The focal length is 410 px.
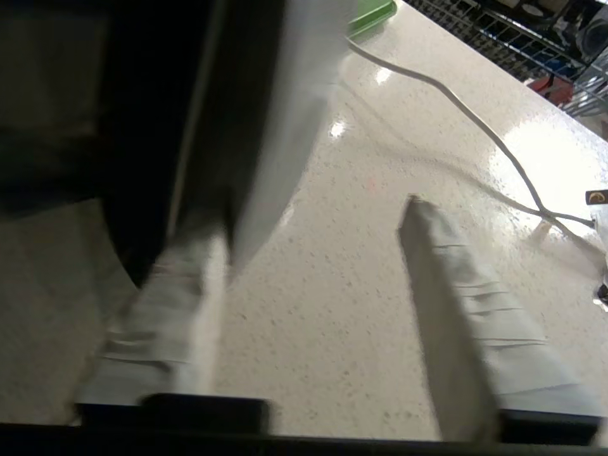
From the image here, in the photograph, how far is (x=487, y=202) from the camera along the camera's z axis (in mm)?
428

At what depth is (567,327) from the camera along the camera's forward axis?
38.9 cm

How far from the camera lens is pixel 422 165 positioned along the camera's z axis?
1.369ft

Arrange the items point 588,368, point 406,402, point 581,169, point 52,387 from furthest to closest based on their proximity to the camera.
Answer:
point 581,169, point 588,368, point 406,402, point 52,387

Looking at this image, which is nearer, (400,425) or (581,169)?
(400,425)

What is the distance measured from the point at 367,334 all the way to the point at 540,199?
0.974 feet

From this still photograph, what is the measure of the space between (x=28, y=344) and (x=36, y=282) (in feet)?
0.119

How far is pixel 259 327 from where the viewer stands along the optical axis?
27.1 cm

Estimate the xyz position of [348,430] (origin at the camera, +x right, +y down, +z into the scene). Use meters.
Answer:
(0.028, 0.128, 0.256)

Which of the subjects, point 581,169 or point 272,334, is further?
point 581,169

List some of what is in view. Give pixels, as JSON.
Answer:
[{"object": "silver handle", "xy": [283, 127]}, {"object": "green board", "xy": [372, 16]}, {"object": "white cable", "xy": [474, 119]}]

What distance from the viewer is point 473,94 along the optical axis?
20.82 inches

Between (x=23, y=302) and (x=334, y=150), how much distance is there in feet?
0.900

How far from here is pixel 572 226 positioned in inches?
18.37

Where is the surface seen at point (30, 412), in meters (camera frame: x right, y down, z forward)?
(-0.146, 0.099, 0.204)

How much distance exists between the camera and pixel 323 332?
0.284 metres

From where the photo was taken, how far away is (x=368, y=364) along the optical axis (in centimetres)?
28.4

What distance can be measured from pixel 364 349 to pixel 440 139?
270 millimetres
